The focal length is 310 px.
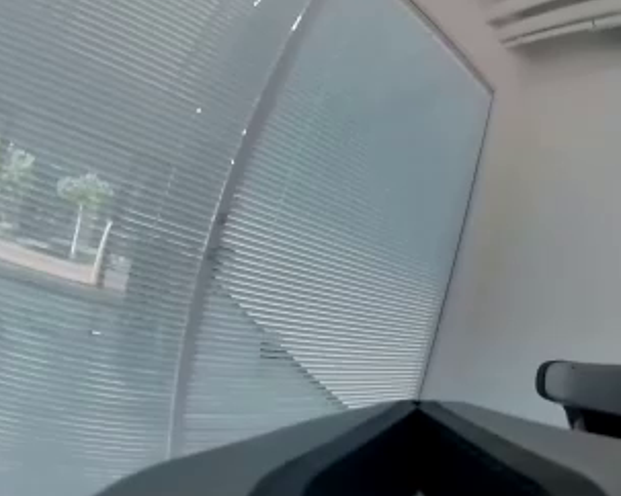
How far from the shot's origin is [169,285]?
895 millimetres

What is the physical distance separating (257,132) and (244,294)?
0.495 metres

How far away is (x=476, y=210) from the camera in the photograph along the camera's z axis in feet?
4.610

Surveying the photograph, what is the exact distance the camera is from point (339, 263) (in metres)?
1.122

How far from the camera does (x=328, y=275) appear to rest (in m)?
1.109

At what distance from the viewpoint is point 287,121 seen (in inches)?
39.13

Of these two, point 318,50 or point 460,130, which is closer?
point 318,50

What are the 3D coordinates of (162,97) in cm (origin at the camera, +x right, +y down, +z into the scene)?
(-42.9, -40.7, 83.3)

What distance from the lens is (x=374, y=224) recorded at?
1.169 meters

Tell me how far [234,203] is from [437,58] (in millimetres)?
1132

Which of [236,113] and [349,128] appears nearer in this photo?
[236,113]

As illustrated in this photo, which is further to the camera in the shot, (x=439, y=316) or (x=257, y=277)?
(x=439, y=316)

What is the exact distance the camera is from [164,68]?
2.696 ft

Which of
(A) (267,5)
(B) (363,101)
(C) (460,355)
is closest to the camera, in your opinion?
(A) (267,5)

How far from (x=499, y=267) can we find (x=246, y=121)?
123.9 centimetres

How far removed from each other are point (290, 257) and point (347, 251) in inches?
8.66

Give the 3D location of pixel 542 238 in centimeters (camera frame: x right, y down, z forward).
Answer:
(105.2, -4.2, 115.5)

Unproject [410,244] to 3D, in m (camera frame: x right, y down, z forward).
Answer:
(0.419, -0.013, 1.260)

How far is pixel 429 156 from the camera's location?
1.261 m

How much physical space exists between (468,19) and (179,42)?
4.672ft

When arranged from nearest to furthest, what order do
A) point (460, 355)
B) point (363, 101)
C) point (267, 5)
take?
1. point (267, 5)
2. point (363, 101)
3. point (460, 355)

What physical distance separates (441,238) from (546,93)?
45.01 inches

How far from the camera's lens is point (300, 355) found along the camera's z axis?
3.554 ft
